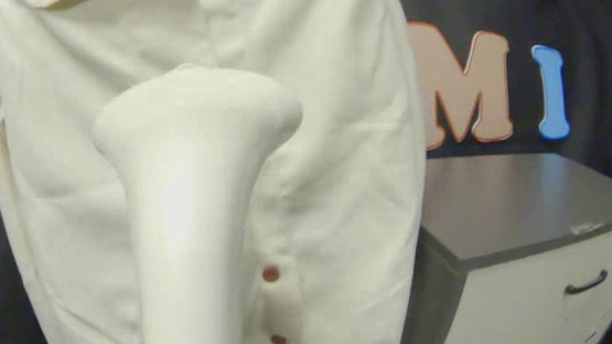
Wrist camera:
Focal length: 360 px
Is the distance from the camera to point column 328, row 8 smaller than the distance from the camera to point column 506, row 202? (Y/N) Y
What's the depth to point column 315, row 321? 30 cm
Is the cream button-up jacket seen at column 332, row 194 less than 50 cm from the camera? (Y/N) Y
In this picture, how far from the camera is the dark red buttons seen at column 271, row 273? 29 cm
